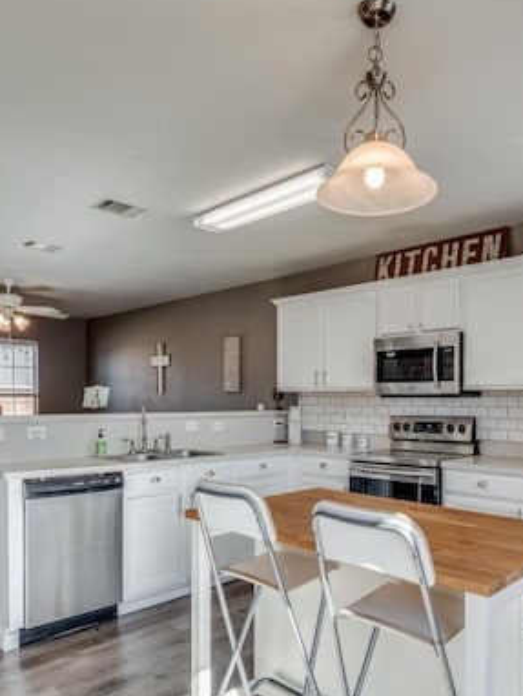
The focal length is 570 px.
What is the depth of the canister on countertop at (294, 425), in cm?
522.7
